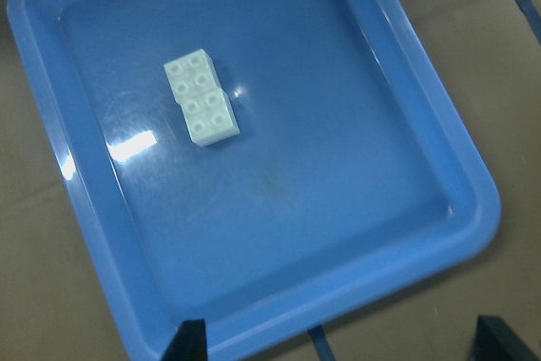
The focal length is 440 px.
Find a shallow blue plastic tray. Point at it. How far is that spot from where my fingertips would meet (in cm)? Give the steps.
Where the fingertips would meet: pixel (338, 328), depth ≈ 16.0 cm
Shallow blue plastic tray: pixel (352, 190), depth ≈ 32.1 cm
Ahead = object depth - fingertip depth = 32.1 - 16.0 = 16.1 cm
Right of the fingertips ≈ 2.2 cm
Down from the fingertips ≈ -4.2 cm
Distance = √(ahead² + right² + down²) = √(16.1² + 2.2² + (-4.2)²) = 16.8 cm
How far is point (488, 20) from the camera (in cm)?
33.1
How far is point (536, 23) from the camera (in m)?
0.327
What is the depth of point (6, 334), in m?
0.333
